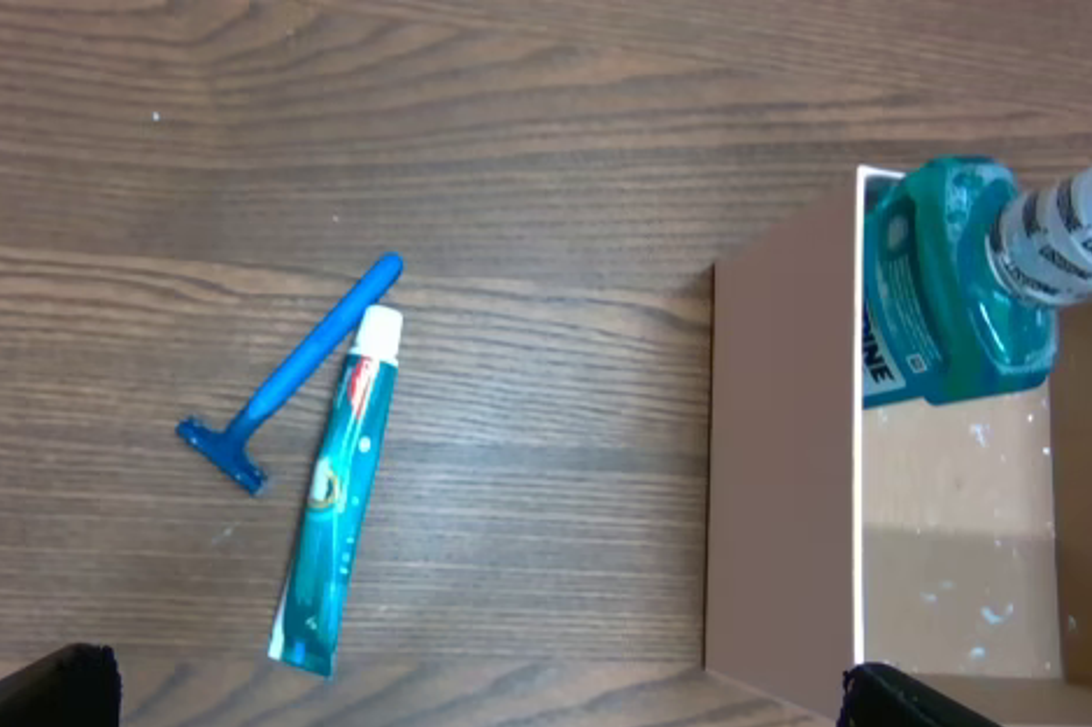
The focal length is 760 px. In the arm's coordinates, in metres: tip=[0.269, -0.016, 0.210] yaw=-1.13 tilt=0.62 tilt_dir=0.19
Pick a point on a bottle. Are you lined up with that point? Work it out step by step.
Bottle: at (988, 255)
Going straight down, the gripper lands at: (376, 580)
Error right in the image ≈ 0.161 m
Error up in the image ≈ 0.099 m
Image right, in the arm's axes = (cos(yaw), sin(yaw)) = (cos(-1.13), sin(-1.13)) = (0.427, -0.904)
Image up, in the arm's axes = (-sin(yaw), cos(yaw)) = (0.904, 0.427)
Move = error right × image right + error up × image up = 0.161 × (0.427, -0.904) + 0.099 × (0.904, 0.427) = (0.158, -0.103) m
Goal = tip + move = (0.269, -0.016) + (0.158, -0.103) = (0.427, -0.119) m
Length of the move = √(0.158² + (-0.103)²) = 0.189 m
Lined up (within 0.02 m)? 0.189 ≥ 0.02, so no
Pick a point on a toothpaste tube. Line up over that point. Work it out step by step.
Toothpaste tube: at (310, 613)
Going straight down, the gripper lands at: (376, 580)
Error right in the image ≈ -0.025 m
Error up in the image ≈ -0.011 m
Image right, in the arm's axes = (cos(yaw), sin(yaw)) = (cos(-1.13), sin(-1.13)) = (0.427, -0.904)
Image up, in the arm's axes = (-sin(yaw), cos(yaw)) = (0.904, 0.427)
Move = error right × image right + error up × image up = -0.025 × (0.427, -0.904) + (-0.011) × (0.904, 0.427) = (-0.021, 0.018) m
Goal = tip + move = (0.269, -0.016) + (-0.021, 0.018) = (0.248, 0.002) m
Length of the move = √((-0.021)² + 0.018²) = 0.028 m
Lined up before the move (within 0.02 m)? 0.028 ≥ 0.02, so no
